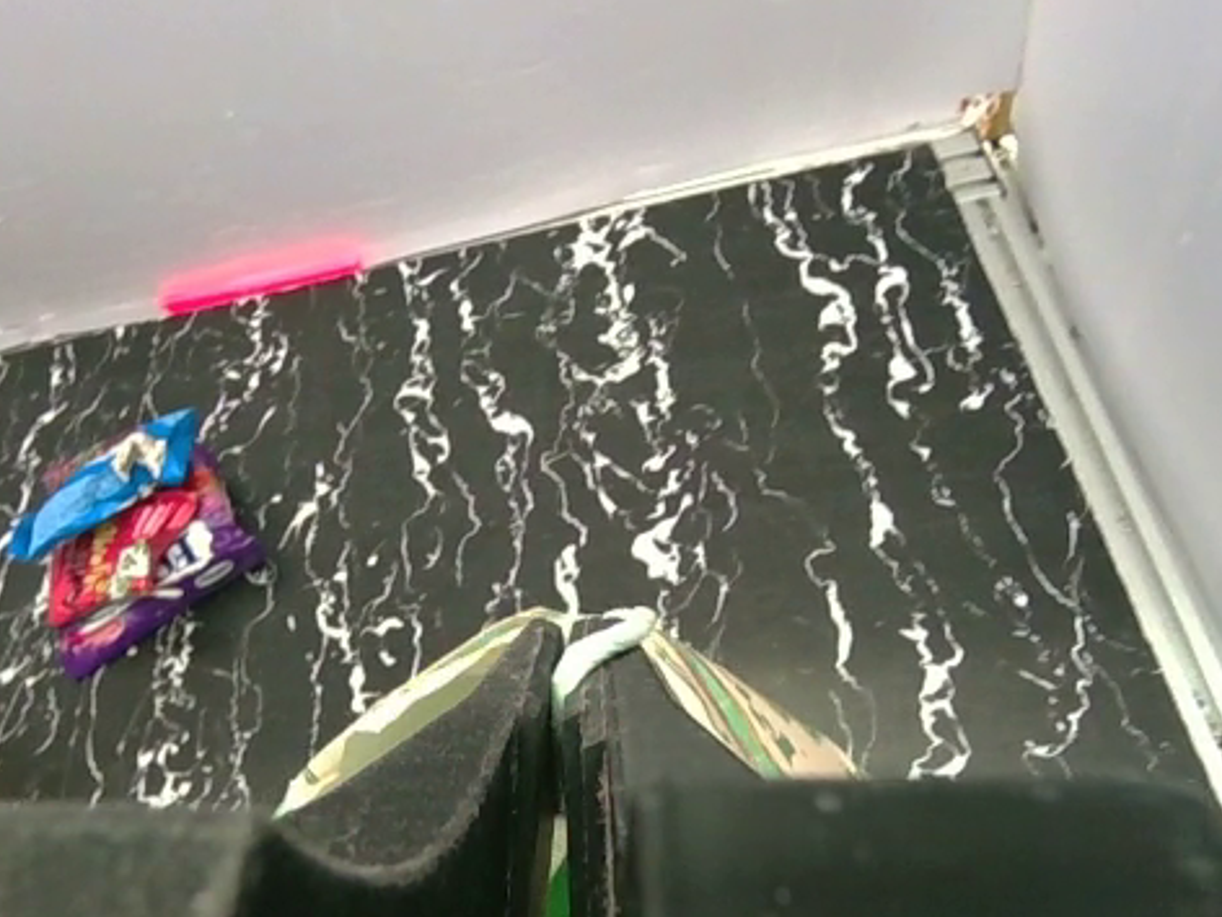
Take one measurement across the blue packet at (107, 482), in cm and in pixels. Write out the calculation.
Physical size: about 11.6 cm
Endpoints: (14, 531), (196, 437)
Size in the image = sqrt((196 - 14)^2 + (531 - 437)^2) = 205 px
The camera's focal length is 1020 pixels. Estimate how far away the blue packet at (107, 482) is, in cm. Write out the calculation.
Depth = focal length * physical size / size in the image = 1020 * 11.6 / 205 = 57.7 cm
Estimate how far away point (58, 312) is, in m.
0.780
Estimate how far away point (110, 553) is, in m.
0.594
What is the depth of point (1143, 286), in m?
0.550
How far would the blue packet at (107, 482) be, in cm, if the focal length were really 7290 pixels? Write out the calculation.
Depth = focal length * physical size / size in the image = 7290 * 11.6 / 205 = 412.5 cm
